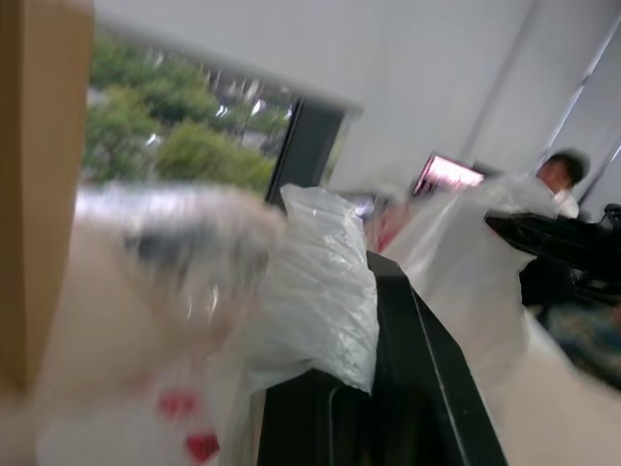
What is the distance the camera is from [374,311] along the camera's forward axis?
0.207 feet

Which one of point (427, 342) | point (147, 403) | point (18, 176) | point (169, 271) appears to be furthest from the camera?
point (169, 271)

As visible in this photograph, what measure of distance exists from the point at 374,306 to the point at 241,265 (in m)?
0.392

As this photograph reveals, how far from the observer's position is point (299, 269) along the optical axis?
2.66 inches

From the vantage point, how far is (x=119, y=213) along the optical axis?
0.449m

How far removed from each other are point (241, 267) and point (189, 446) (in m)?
0.210

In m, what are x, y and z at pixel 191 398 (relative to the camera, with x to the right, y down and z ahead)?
(-0.093, 0.128, 0.297)

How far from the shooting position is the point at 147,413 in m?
0.274

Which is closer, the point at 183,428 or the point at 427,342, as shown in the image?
the point at 427,342

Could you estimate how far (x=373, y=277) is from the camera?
68 mm

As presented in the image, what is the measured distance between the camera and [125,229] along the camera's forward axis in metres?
0.426

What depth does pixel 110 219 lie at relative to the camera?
43.3cm

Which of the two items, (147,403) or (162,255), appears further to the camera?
(162,255)

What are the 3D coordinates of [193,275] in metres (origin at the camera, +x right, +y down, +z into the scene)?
(-0.123, 0.043, 0.400)

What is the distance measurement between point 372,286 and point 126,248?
406 mm

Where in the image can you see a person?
(557, 174)

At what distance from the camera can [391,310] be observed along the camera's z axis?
0.213ft

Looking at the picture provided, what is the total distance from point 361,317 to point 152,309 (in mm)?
361
